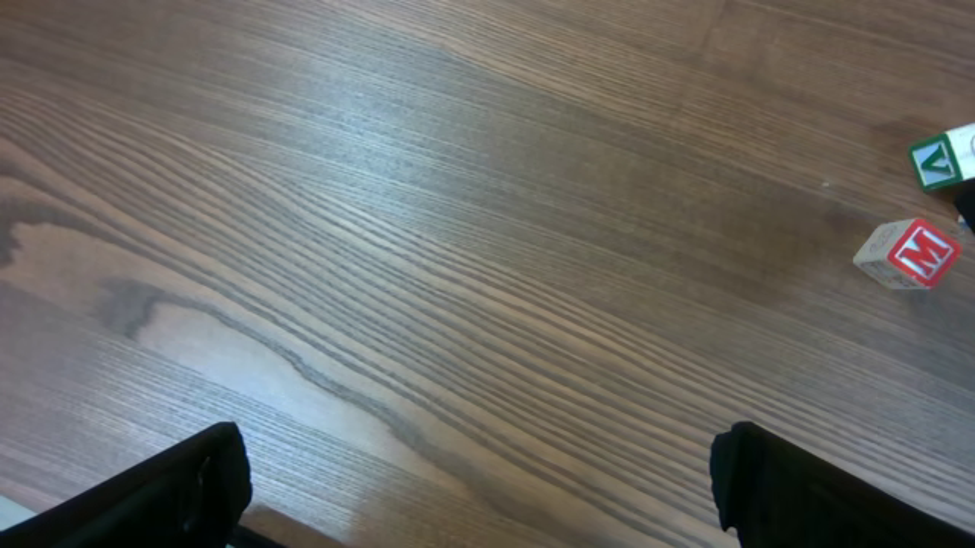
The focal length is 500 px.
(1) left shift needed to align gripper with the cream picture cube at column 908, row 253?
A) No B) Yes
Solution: A
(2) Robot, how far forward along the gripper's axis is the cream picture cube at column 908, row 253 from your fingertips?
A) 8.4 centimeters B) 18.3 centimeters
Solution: B
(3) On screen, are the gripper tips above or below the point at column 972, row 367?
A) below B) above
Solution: A
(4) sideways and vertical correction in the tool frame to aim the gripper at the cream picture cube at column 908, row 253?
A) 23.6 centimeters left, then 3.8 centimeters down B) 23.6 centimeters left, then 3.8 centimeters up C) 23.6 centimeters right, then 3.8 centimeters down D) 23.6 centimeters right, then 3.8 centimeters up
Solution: C
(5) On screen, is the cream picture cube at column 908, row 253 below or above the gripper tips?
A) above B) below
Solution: A
